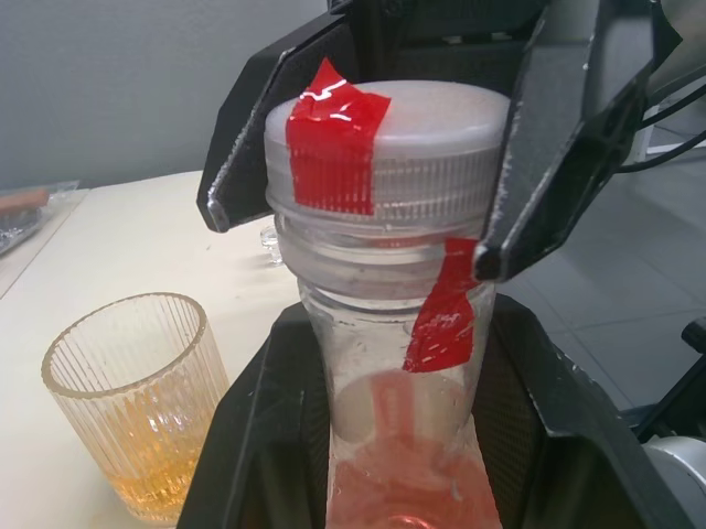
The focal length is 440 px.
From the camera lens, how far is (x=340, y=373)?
70 millimetres

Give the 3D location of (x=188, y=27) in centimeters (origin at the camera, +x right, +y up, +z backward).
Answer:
(-21.3, 30.2, -55.2)

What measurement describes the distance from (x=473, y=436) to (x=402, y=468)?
0.015m

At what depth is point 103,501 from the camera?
8.60 inches

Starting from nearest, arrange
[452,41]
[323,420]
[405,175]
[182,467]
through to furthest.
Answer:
[405,175]
[323,420]
[452,41]
[182,467]

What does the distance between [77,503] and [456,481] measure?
0.225 m

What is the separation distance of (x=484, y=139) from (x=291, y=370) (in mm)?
42

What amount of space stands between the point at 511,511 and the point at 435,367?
0.025m

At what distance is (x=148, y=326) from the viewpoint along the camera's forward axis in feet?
0.706

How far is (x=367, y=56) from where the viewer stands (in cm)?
10.6

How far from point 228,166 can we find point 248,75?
0.069ft

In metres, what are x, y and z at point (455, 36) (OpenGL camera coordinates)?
(0.024, 0.053, -0.101)

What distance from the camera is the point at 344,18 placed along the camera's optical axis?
9.7 cm

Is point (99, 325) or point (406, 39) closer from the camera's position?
point (406, 39)

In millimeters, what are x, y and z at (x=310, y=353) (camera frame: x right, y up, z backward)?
(-7, -14, -68)

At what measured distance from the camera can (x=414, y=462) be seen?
3.05 inches

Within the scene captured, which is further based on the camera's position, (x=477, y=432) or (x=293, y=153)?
(x=477, y=432)

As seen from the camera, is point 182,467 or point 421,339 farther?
point 182,467

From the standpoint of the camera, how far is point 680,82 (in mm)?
204

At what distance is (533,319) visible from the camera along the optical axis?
71mm

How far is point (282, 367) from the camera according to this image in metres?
0.065

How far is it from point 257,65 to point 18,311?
1.346 feet

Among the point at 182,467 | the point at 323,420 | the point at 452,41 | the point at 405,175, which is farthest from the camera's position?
the point at 182,467
